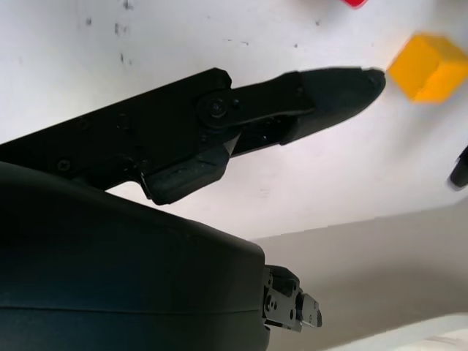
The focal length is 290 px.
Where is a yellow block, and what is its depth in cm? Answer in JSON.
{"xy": [428, 65], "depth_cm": 26.6}
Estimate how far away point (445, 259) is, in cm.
83.4
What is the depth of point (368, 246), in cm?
76.4
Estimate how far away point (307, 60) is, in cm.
28.0
